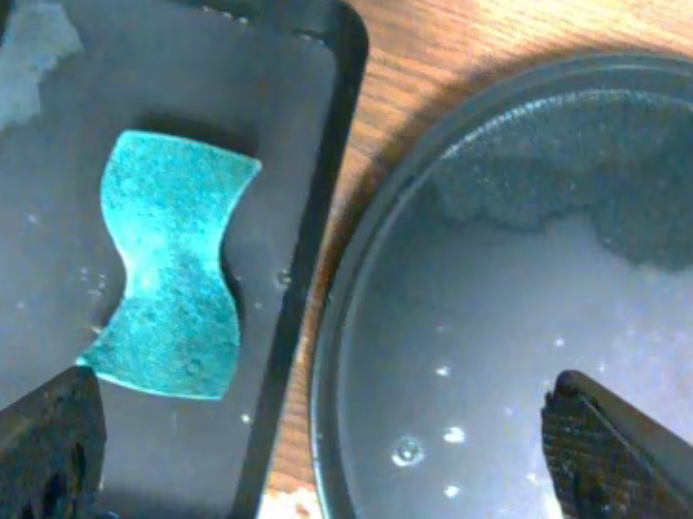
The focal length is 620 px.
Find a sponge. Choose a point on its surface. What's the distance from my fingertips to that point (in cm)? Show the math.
Where the fingertips would meet: pixel (319, 402), depth ≈ 9.5 cm
Sponge: pixel (174, 182), depth ≈ 28.4 cm
Forward = object depth − fingertip depth = 28.4 − 9.5 = 18.9 cm
Right of the fingertips ≈ -6.8 cm
Down from the fingertips ≈ -3.4 cm
Distance = √(forward² + right² + down²) = √(18.9² + (-6.8)² + (-3.4)²) = 20.4 cm
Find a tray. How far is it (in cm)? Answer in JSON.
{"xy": [111, 37], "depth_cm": 32.0}
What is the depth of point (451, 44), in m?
0.350
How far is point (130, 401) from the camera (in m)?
0.299
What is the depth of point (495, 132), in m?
0.342
